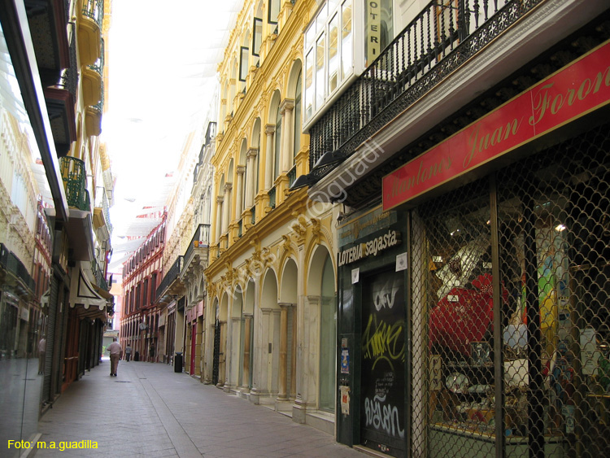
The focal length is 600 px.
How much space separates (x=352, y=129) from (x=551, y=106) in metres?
4.89

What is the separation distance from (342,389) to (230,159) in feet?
47.4

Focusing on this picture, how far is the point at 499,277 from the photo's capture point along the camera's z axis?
6.17 m

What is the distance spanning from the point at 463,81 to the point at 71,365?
18.7 metres

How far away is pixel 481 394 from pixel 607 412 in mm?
1620

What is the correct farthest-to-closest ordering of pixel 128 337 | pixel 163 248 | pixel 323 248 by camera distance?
pixel 128 337 → pixel 163 248 → pixel 323 248

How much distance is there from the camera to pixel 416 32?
8336mm

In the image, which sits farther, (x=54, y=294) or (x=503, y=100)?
(x=54, y=294)

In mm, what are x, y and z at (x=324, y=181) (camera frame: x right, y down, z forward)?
(328, -824, 10289)

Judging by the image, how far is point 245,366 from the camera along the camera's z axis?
18.1 m

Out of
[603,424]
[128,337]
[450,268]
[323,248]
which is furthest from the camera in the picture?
[128,337]

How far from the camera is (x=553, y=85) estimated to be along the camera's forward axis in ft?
16.8

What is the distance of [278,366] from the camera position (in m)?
15.1

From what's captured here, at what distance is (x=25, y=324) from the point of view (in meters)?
5.57

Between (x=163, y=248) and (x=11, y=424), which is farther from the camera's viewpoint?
(x=163, y=248)

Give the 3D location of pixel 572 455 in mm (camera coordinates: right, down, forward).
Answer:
(2359, 2003, 5289)

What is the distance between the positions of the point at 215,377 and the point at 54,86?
1399 centimetres

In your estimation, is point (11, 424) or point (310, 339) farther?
point (310, 339)

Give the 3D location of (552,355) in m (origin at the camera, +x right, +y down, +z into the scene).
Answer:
(2.30, 1.17, 5.57)

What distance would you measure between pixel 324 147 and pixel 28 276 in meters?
6.58

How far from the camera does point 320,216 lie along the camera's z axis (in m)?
12.0

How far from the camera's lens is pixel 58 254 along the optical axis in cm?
1125

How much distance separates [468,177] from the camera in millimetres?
6504
